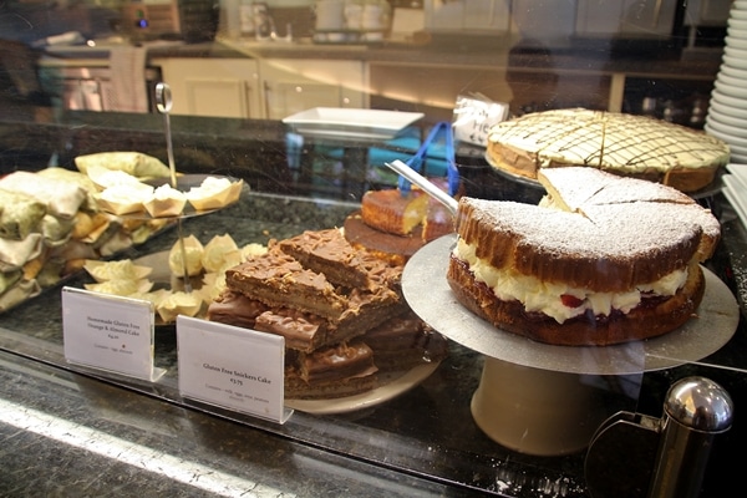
Which is the far one, the white cake stand or the surface at column 667, row 107? The surface at column 667, row 107.
Compute the depth difference, the lattice-topped tart at column 606, row 146 minus the victoria sponge cake at column 584, row 259. Use centimeters. About 24.5 cm.
how far is it the white cake stand at column 547, row 372 to the victoria sponge cake at column 584, row 259
Use centimeters. About 12.7 cm.
Say the depth of the surface at column 583, row 329. Use centimeters. About 85.9 cm.
Tell me how far into the scene the surface at column 72, row 335 sits, measured from the camera. Use centimeters. About 98.9 cm.
If I'm looking through this camera, how far away is the surface at column 41, row 121 (centimeters)? About 131.0 cm.
Using depth, how far is the surface at column 72, row 335 from the lattice-topped tart at column 606, row 146 (centimeters)? About 61.7 cm.
How distant is the surface at column 667, row 107 from the surface at column 583, row 329 (centimeters)? About 46.0 cm.
